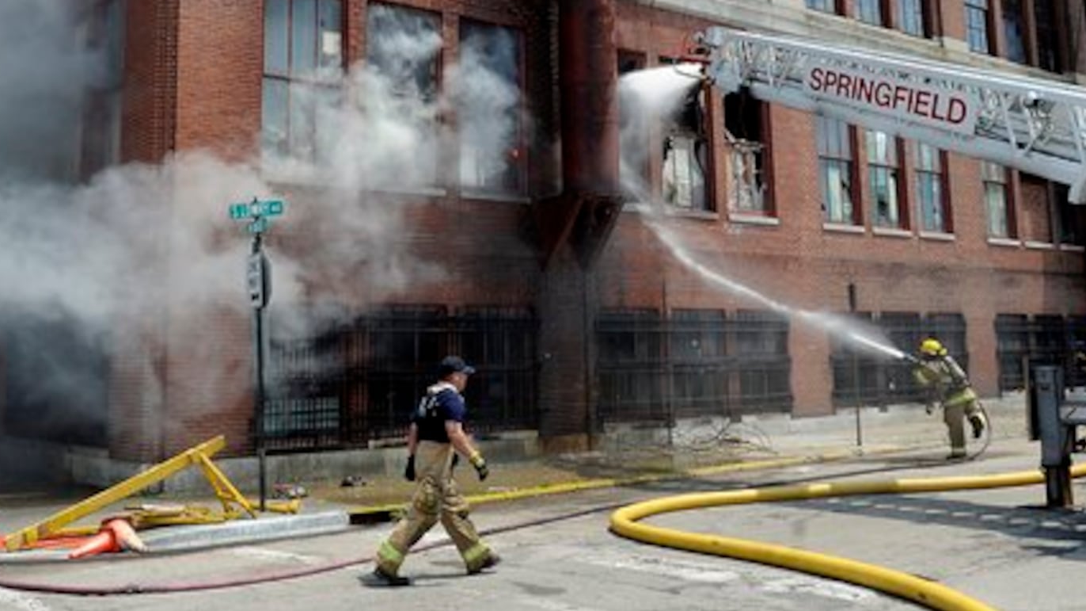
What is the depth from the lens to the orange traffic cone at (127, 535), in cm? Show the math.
Edges: (110, 519), (141, 552)
Real size across the view ≈ 34.8 cm
Size in pixels = sqrt((141 - 110)^2 + (552 - 519)^2) = 45 px
Focal length ≈ 1120 px
Depth = focal length * real size / size in pixels = 1120 * 34.8 / 45 = 866.1 cm
